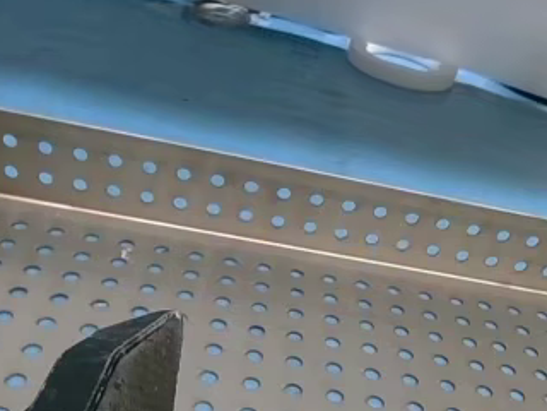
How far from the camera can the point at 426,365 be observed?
25.7 cm

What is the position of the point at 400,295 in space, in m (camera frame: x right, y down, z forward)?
(0.057, 0.040, 0.296)

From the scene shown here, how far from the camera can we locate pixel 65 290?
252 mm

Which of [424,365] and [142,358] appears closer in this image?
[142,358]

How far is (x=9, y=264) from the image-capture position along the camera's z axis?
0.257 m

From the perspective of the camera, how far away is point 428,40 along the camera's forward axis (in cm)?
57.7

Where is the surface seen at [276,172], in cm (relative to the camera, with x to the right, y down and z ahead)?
(0.1, -1.4, 30.0)

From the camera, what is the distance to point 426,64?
57.3 cm

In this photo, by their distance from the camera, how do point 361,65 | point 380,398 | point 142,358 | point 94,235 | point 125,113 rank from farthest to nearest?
point 361,65 → point 125,113 → point 94,235 → point 380,398 → point 142,358

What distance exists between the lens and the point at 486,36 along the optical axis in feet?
1.854

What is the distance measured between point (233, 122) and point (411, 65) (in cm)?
20.7

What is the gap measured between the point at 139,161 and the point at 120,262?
0.157ft

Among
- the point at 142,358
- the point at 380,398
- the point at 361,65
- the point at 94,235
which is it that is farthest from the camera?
the point at 361,65

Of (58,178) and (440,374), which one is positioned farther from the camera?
(58,178)

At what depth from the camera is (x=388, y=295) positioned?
11.59 inches

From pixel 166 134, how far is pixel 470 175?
7.50 inches

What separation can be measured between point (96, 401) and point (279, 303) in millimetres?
203

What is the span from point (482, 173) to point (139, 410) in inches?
15.16

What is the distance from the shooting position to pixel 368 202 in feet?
1.002

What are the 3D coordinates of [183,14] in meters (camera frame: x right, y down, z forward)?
(-0.075, -0.159, 0.588)

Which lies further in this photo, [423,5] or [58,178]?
[423,5]

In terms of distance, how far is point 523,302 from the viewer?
31.1 cm

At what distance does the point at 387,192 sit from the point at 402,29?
313 mm
